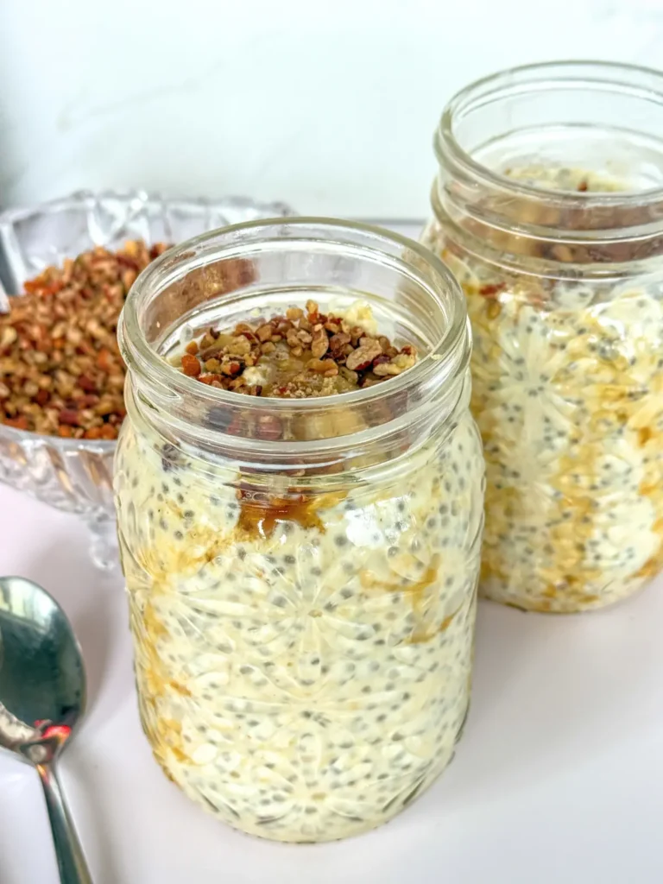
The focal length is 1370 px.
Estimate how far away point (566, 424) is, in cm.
37.1
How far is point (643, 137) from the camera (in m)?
0.415
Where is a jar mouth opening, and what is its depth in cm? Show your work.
Pixel: (283, 241)
Edge pixels: (121, 318), (466, 309)
Apparent size = √((466 − 121)² + (318 − 309)²) = 345 px
True size ≈ 8.3 cm
Depth = focal length × true size / apparent size = 1370 × 8.3 / 345 = 33.0 cm
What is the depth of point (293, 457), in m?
0.300
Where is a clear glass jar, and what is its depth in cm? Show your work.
Pixel: (300, 537)
Edge pixels: (292, 223), (309, 837)
Apparent size = √((309 − 292)² + (837 − 223)²) = 614 px
True size ≈ 14.6 cm
Depth = focal length × true size / apparent size = 1370 × 14.6 / 614 = 32.6 cm
